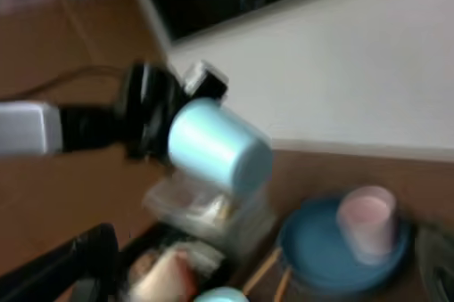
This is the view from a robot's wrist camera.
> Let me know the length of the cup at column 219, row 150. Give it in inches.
4.4 in
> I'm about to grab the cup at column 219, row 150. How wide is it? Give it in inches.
2.8 in
